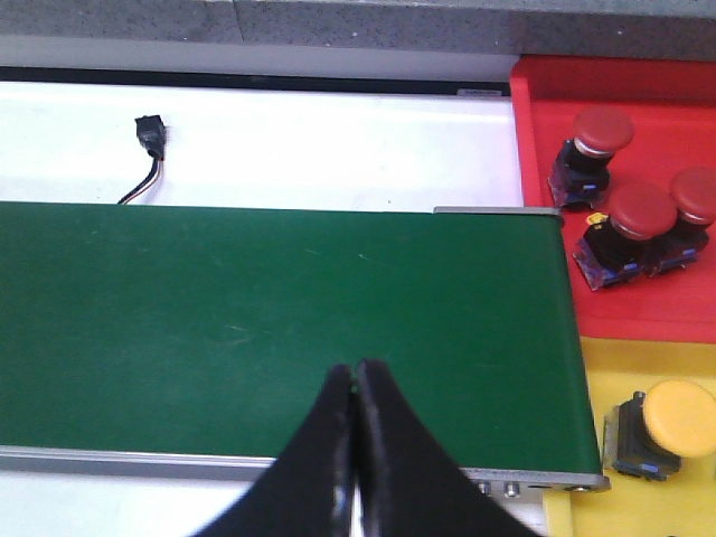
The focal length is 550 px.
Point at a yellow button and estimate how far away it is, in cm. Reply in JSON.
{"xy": [679, 408], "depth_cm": 26.7}
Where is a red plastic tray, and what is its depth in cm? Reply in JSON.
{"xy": [667, 97], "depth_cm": 45.8}
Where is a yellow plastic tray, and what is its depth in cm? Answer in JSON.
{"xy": [640, 508], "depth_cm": 31.2}
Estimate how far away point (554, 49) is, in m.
0.42
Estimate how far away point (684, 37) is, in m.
0.40
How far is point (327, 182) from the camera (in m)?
0.44
